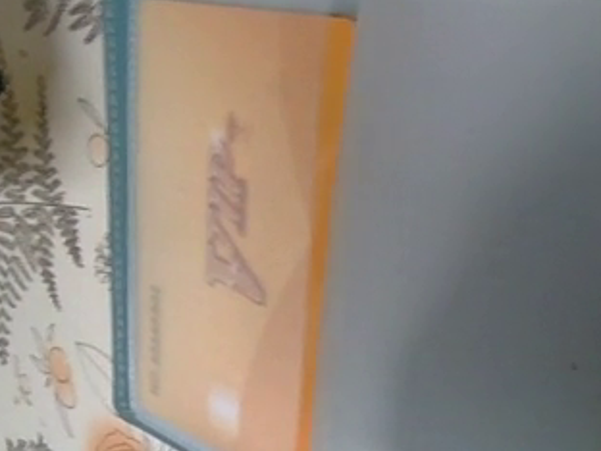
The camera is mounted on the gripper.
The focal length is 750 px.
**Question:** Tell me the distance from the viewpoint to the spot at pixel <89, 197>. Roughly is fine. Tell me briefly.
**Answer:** The camera is 194 millimetres from the spot at pixel <89, 197>.

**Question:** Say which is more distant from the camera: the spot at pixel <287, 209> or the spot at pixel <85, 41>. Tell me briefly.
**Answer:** The spot at pixel <85, 41>, it's more distant.

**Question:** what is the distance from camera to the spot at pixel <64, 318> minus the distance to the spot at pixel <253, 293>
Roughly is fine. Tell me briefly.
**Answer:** by 73 millimetres

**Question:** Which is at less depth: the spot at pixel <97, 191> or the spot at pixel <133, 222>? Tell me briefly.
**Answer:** The spot at pixel <133, 222> is nearer.

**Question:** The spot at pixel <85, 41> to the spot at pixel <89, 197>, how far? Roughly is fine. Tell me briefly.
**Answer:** 37 millimetres or so.

